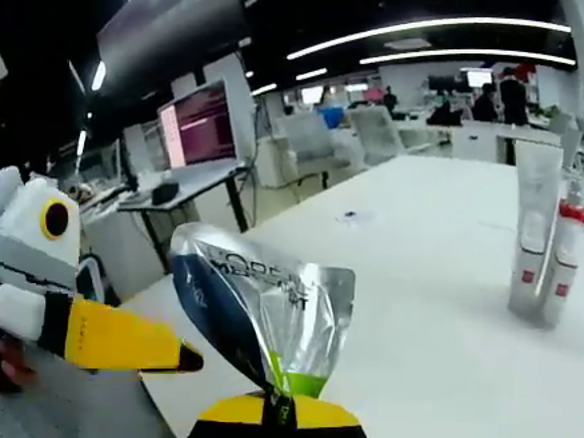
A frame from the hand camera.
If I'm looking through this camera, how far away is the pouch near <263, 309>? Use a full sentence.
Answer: The camera is separated from the pouch near <263, 309> by 10.9 centimetres.
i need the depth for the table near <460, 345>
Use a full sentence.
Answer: In this image, the depth of the table near <460, 345> is roughly 23.0 centimetres.
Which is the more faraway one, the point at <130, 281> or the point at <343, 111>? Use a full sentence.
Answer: Seen from the camera, of the point at <130, 281> and the point at <343, 111> the further one is the point at <343, 111>.
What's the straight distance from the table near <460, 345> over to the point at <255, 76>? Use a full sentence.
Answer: Measured in 3D, the distance from the table near <460, 345> to the point at <255, 76> is 552.2 centimetres.
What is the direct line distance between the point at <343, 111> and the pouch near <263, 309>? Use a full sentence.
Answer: In the real scene, the point at <343, 111> and the pouch near <263, 309> are separated by 305.6 centimetres, point to point.
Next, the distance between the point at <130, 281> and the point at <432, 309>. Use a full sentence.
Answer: The actual distance between the point at <130, 281> and the point at <432, 309> is close to 185.0 centimetres.
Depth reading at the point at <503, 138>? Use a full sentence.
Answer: The photo places the point at <503, 138> at a depth of 172.0 centimetres.
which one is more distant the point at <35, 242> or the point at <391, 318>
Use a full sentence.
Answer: Between the point at <35, 242> and the point at <391, 318>, the greater distance from the camera belongs to the point at <391, 318>.
